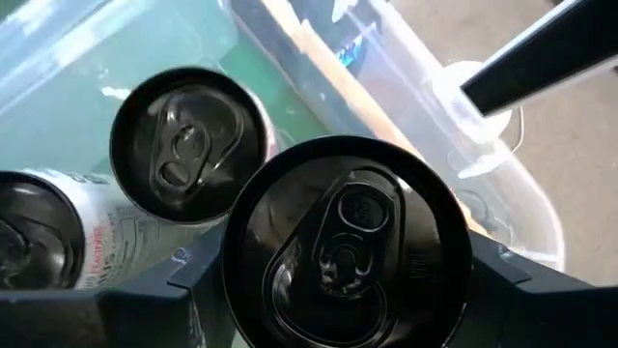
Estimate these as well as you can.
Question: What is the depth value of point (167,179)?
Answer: Roughly 106mm.

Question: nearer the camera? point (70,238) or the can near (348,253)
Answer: The can near (348,253) is closer to the camera.

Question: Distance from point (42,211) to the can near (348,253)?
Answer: Just about 108mm.

